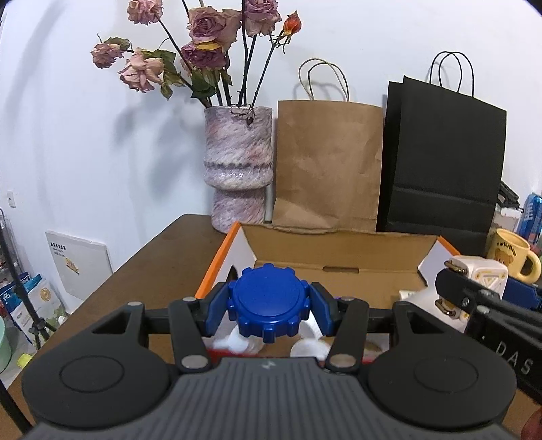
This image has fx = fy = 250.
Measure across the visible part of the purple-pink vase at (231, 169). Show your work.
Actual size ~ 12.3 cm
Edges: (205, 169), (272, 169)
Size in pixels = 272 - 205 = 67 px
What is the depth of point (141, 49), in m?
0.29
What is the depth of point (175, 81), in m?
0.36
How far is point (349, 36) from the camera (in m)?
0.39
